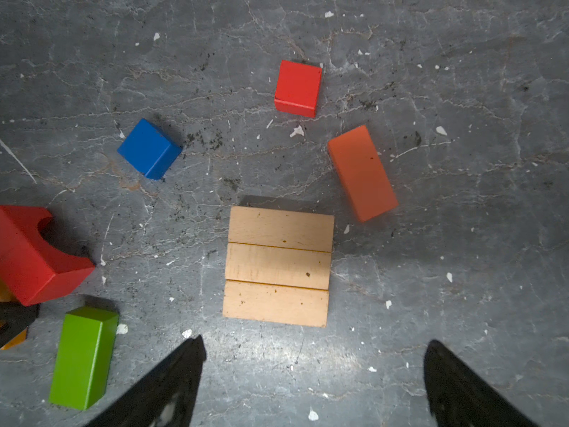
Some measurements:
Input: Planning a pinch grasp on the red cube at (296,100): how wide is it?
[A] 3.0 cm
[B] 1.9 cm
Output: A
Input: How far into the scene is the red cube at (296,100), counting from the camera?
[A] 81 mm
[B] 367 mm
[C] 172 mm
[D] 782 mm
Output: C
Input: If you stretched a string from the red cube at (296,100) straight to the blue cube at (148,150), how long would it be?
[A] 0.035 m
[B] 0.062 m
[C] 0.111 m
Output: C
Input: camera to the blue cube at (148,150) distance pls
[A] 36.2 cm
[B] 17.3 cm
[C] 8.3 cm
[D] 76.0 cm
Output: B
